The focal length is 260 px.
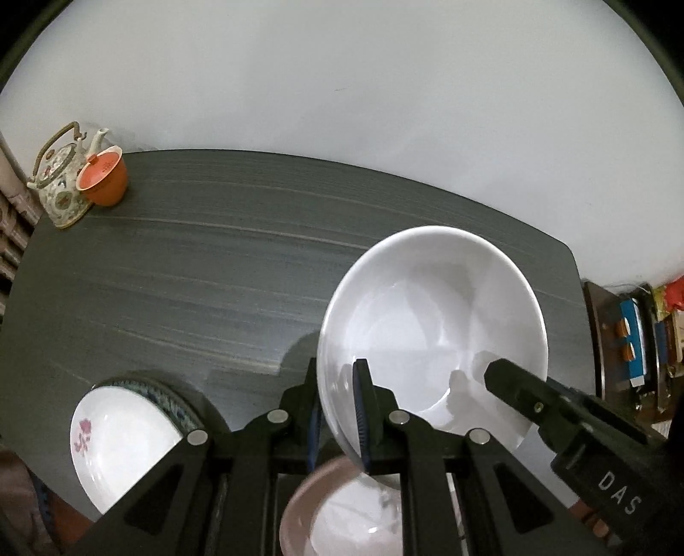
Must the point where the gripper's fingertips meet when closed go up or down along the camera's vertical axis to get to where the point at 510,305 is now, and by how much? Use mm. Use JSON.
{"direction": "up", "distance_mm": 28}

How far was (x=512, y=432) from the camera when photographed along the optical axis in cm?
9.9

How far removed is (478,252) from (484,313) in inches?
1.49

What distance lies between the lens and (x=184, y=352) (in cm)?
20.5

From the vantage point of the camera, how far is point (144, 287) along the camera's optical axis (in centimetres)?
21.8

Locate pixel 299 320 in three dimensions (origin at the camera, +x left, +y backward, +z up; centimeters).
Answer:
(3.4, -23.5, -2.4)

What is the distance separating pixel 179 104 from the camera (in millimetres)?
234

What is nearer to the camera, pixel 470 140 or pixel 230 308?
pixel 230 308

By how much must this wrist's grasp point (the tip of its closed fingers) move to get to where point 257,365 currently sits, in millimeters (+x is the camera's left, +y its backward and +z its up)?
(68, -84, -27)

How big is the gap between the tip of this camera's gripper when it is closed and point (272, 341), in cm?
10.9

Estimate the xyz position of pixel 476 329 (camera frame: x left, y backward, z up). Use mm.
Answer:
(-81, -136, -21)

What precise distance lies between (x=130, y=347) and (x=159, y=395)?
57mm

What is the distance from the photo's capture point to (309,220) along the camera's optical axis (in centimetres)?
27.7

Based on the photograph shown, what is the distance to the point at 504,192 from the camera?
333mm

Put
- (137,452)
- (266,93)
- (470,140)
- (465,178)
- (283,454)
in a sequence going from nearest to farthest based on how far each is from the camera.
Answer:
(283,454) → (137,452) → (266,93) → (470,140) → (465,178)

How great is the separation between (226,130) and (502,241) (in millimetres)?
422

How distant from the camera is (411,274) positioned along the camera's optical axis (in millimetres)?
133

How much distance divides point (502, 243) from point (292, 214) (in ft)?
0.972

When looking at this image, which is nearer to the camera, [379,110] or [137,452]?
[137,452]

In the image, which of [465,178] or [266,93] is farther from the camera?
[465,178]

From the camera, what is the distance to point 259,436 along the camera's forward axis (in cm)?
6.6

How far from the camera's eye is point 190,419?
0.183 metres

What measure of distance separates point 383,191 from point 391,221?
0.048 meters

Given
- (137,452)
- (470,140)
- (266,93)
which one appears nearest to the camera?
(137,452)

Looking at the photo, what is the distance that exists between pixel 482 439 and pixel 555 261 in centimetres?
46.4

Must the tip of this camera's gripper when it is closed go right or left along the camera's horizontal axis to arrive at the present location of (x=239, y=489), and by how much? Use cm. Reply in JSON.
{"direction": "left", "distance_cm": 2.3}

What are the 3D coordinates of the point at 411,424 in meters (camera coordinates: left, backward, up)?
(-0.023, -0.071, -0.040)
